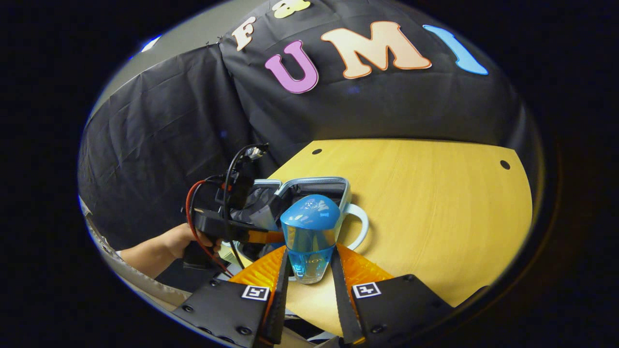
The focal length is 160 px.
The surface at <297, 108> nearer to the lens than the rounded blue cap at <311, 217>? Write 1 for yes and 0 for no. 0
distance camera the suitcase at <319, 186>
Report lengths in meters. 0.471 meters from the camera.
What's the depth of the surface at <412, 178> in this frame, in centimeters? Its depth is about 41.3 centimeters.
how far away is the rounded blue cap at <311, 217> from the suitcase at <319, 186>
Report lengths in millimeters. I get 371 millimeters.
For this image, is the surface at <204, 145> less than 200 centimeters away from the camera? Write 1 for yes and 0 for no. 1
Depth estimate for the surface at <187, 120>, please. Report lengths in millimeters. Its depth is about 717 millimeters.
